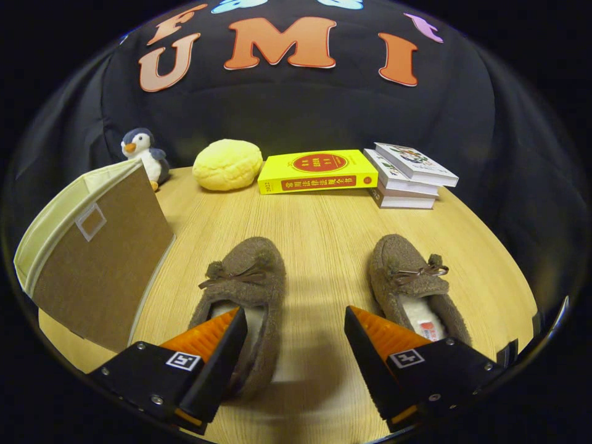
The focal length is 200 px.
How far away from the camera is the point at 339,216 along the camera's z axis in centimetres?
38.8

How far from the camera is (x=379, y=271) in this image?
0.210m

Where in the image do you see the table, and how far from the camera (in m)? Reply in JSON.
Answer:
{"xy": [322, 227], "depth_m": 0.354}

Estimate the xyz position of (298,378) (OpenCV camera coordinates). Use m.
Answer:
(0.002, 0.168, 0.135)

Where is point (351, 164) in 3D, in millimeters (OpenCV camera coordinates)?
(130, -155, 449)

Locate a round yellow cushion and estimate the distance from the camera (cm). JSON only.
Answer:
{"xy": [227, 164], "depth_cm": 39.5}

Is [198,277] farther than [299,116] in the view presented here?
No

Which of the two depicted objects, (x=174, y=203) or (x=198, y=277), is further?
(x=174, y=203)

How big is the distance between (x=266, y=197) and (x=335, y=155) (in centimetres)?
23.1

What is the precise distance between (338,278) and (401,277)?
9.1cm

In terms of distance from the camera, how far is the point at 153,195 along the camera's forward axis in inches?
9.78

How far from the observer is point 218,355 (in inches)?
2.99

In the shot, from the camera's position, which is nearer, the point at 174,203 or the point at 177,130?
the point at 174,203

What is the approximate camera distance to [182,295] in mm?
220

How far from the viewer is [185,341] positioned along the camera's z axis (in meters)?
0.083

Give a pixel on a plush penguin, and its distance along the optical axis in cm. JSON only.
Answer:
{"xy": [145, 156], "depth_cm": 40.6}

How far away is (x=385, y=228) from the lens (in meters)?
0.353

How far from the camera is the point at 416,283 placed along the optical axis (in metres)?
0.169

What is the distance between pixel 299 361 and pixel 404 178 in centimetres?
43.6

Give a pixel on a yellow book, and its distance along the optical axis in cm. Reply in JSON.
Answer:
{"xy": [318, 171], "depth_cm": 43.0}

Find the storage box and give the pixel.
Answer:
[100,272]

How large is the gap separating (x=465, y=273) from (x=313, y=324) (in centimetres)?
26.6
